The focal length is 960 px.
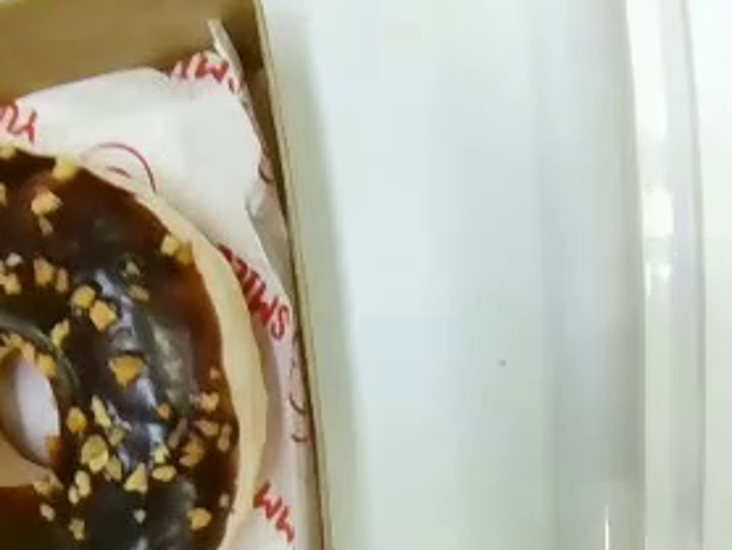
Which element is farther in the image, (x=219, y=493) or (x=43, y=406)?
(x=43, y=406)

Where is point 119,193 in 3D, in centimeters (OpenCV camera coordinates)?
(-3.9, -1.4, 14.8)

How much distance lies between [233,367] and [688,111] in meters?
0.080

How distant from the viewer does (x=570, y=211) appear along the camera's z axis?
16.0cm

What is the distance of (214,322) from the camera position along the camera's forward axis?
145 mm

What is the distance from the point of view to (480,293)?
0.542 feet

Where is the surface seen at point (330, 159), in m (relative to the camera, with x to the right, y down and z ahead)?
(-0.006, -0.020, 0.167)

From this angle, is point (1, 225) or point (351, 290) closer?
point (1, 225)

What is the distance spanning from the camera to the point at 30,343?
0.144 metres

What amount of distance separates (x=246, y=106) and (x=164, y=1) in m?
0.024

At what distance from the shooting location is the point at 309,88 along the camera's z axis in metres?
0.166

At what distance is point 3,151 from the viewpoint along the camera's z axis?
0.500ft

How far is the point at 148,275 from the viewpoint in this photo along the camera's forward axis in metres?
0.143

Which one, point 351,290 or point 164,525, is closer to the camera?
point 164,525

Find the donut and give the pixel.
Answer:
(35, 430)

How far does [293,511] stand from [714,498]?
0.077m

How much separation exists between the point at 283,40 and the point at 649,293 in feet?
0.249

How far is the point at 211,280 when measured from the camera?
0.485ft
